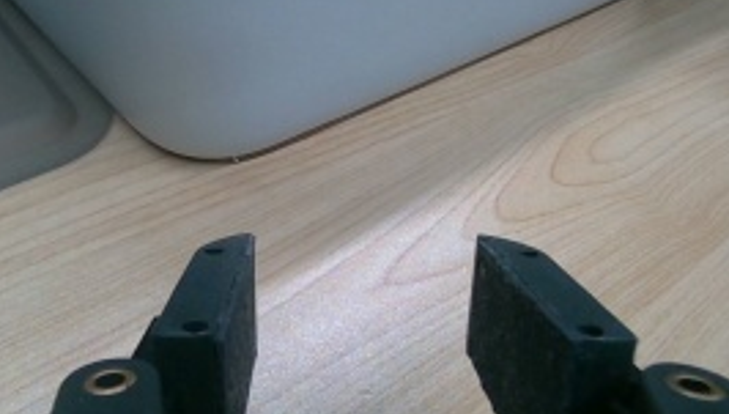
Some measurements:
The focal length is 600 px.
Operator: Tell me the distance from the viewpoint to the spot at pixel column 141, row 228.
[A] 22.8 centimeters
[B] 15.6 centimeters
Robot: B
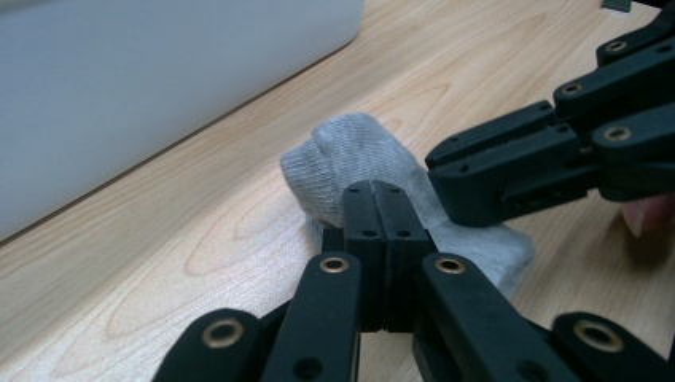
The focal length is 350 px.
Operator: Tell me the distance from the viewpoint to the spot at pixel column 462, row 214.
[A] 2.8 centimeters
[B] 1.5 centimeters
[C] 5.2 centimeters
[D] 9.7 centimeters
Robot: D
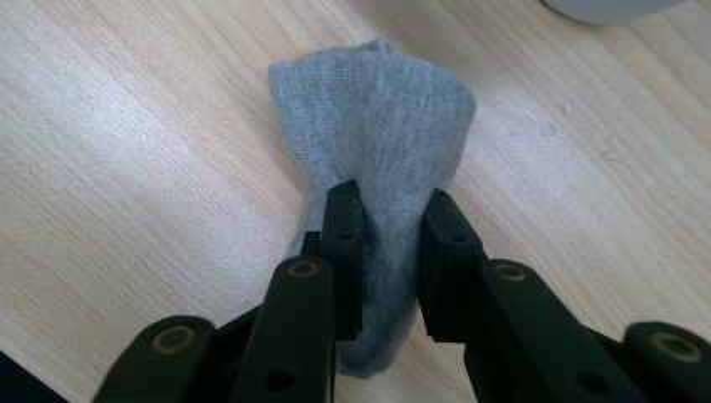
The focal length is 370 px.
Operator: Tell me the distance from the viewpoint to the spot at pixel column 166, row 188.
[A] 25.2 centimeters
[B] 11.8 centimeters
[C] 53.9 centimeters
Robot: B
